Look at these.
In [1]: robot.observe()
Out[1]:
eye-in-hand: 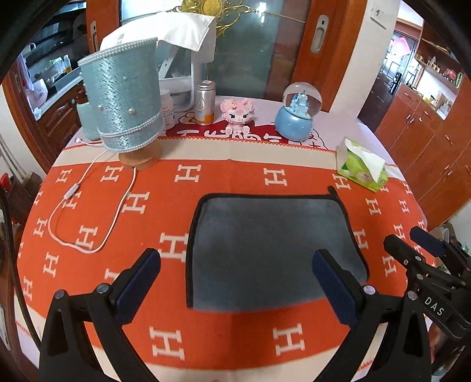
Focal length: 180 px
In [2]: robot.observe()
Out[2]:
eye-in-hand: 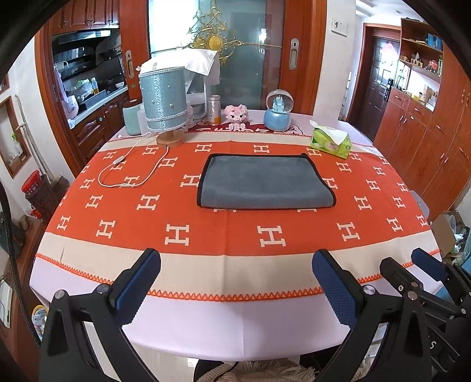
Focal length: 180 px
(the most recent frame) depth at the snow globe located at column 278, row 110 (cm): 57.5
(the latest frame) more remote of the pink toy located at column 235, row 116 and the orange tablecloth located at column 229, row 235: pink toy
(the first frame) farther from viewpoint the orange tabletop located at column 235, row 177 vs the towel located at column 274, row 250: orange tabletop
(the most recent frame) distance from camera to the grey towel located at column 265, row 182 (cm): 40.5
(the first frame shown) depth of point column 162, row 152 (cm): 36.7
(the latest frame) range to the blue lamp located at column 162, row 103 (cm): 41.2
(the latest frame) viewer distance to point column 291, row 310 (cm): 23.1
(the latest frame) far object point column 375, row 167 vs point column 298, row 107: point column 298, row 107
